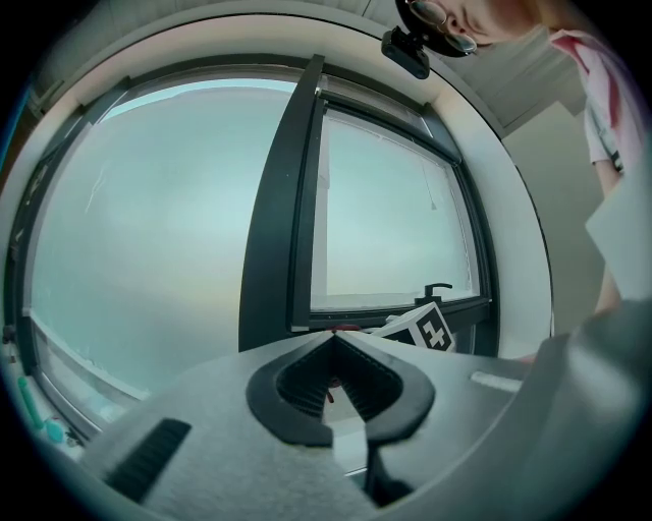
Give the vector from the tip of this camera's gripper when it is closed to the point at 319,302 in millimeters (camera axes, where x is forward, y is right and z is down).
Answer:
(259, -30, 55)

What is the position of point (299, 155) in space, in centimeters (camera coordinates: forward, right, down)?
(30.8, -6.7, -23.6)

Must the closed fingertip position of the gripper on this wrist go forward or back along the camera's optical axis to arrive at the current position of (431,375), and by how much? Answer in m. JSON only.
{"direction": "back", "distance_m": 0.060}

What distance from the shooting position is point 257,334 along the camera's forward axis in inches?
8.60

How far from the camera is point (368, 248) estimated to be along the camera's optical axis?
1.446ft

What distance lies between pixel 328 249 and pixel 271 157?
0.26 meters

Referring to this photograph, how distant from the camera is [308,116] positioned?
347 mm

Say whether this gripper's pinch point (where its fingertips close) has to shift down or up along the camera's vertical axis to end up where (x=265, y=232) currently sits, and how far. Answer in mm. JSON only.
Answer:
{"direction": "up", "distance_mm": 99}

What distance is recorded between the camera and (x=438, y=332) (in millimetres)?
146

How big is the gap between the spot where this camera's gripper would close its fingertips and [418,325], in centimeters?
9.4

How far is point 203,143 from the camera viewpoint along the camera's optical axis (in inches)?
13.39

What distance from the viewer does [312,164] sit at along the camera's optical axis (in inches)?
13.64

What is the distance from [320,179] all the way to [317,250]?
22.7cm

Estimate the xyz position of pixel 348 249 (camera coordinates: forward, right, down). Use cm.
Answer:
(42.2, 5.7, -2.5)

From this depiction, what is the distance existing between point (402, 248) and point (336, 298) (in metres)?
0.28

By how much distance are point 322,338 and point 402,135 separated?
82.7cm

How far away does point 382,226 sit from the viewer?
473mm

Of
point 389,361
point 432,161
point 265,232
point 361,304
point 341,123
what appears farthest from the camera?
point 432,161

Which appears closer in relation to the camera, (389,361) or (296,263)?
(389,361)

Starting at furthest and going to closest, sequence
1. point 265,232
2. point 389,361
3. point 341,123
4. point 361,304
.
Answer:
1. point 341,123
2. point 361,304
3. point 265,232
4. point 389,361

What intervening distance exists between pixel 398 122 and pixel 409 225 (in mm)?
481

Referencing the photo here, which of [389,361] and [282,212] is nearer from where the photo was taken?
[389,361]

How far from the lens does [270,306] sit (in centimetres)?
23.4

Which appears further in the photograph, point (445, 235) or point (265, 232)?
point (445, 235)

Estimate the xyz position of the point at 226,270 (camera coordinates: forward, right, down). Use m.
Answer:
(0.309, -0.228, 0.026)

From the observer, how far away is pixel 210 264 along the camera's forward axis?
301 mm

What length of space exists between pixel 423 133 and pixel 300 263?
839 millimetres
